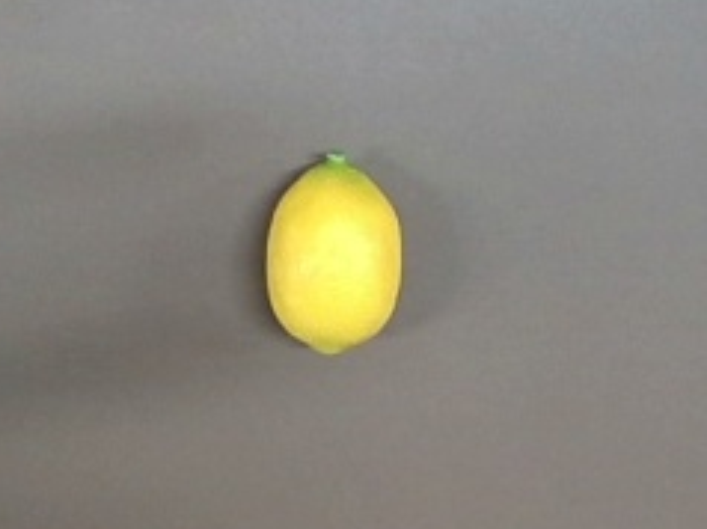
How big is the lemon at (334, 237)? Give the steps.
Real size: about 9.1 cm
Opposite edges: (334, 153), (334, 352)
Size in the image = 352 - 153 = 199 px
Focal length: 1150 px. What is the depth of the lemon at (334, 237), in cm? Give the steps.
Distance = focal length * real size / size in the image = 1150 * 9.1 / 199 = 52.6 cm
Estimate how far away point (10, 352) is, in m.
0.57
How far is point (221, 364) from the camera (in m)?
0.57
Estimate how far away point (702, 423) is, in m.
0.59
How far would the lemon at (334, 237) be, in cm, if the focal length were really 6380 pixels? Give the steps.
Distance = focal length * real size / size in the image = 6380 * 9.1 / 199 = 291.7 cm
